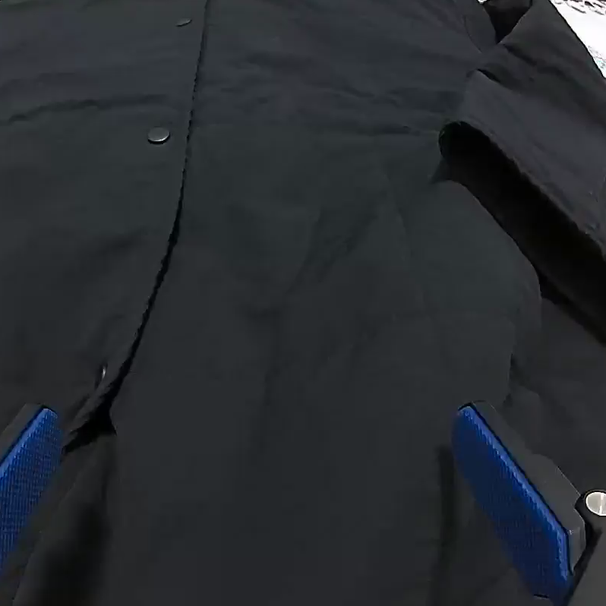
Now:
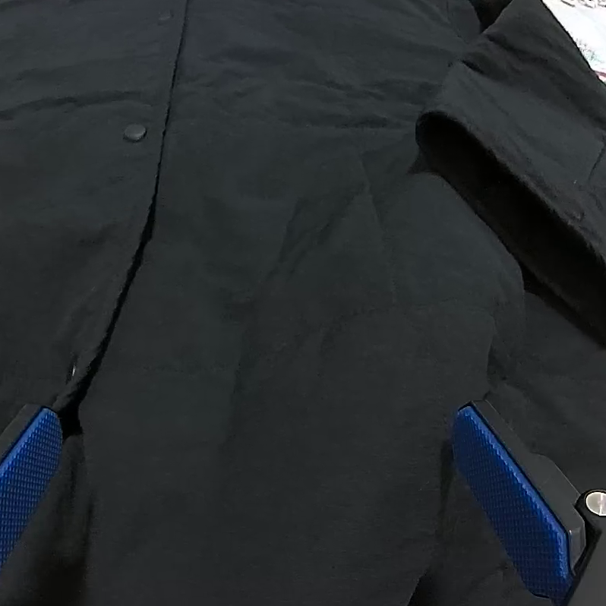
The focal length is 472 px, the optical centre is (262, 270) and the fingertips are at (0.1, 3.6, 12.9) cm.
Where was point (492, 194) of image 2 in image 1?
[513, 203]
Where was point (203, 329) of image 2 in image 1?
[227, 337]
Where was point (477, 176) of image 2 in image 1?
[498, 186]
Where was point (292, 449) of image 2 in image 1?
[319, 455]
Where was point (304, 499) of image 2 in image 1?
[331, 503]
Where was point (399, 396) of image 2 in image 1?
[425, 402]
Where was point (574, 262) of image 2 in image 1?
[589, 270]
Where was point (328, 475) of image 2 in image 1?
[355, 479]
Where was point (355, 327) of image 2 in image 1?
[380, 335]
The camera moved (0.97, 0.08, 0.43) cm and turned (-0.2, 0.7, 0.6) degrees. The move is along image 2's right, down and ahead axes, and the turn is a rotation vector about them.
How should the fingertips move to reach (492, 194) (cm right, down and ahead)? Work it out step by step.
Match in image 1: (513, 203)
Lens distortion: too large to triangulate
Depth ≈ 21.4 cm
Right of the camera ≈ 11.5 cm
Down from the camera ≈ -3.9 cm
Offset = (right, down, depth) - fingertips = (11.5, -3.9, 21.4) - (0.1, 3.6, 12.9) = (11.4, -7.5, 8.5) cm
Between the fingers? no
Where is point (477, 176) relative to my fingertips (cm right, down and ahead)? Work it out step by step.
Match in image 1: (498, 186)
Lens distortion: too large to triangulate
Depth ≈ 21.7 cm
Right of the camera ≈ 10.8 cm
Down from the camera ≈ -4.8 cm
Offset = (right, down, depth) - fingertips = (10.8, -4.8, 21.7) - (0.1, 3.6, 12.9) = (10.7, -8.4, 8.8) cm
Between the fingers? no
